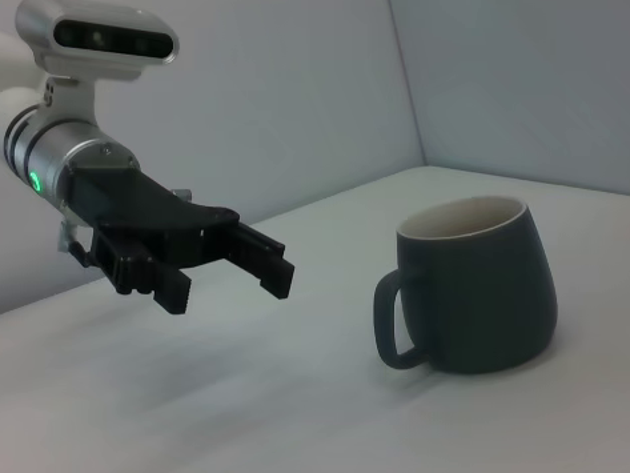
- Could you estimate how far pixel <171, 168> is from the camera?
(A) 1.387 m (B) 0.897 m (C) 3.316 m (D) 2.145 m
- (B) 0.897 m
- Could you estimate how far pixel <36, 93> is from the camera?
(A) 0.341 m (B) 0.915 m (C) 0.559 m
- (C) 0.559 m
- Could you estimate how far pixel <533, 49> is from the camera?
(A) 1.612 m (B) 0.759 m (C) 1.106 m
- (B) 0.759 m
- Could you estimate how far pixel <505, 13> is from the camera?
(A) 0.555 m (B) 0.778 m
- (B) 0.778 m
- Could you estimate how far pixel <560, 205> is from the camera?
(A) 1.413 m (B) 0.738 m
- (B) 0.738 m
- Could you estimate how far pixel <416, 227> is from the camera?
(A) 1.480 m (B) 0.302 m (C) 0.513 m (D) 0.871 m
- (C) 0.513 m
